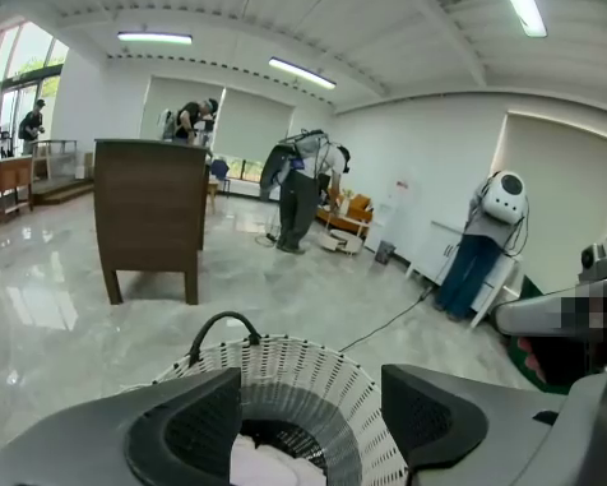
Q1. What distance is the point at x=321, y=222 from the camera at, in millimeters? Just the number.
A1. 3940

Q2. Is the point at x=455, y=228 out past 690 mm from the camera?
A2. yes

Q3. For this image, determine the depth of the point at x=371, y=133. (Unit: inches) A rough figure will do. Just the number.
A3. 143

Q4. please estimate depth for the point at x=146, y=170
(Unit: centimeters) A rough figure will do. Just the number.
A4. 63

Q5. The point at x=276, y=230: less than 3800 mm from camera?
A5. yes

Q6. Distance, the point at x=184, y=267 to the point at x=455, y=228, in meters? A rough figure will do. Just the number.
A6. 2.29

